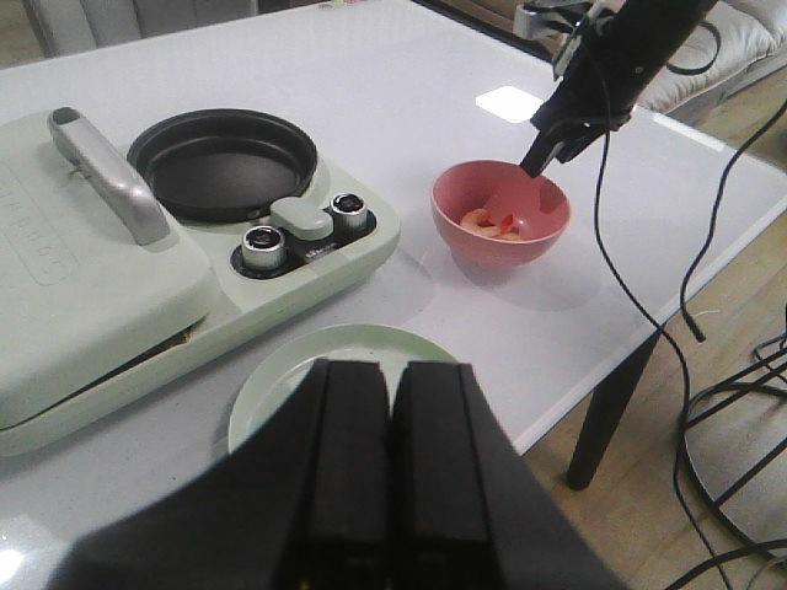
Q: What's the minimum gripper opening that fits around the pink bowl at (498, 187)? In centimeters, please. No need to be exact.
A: Around 13 centimeters.
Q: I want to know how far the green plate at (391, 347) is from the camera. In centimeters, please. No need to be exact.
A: Around 49 centimeters.
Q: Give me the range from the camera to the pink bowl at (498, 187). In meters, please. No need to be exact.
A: Around 0.63 meters.
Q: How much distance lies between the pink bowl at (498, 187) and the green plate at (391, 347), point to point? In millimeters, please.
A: Around 233 millimeters.
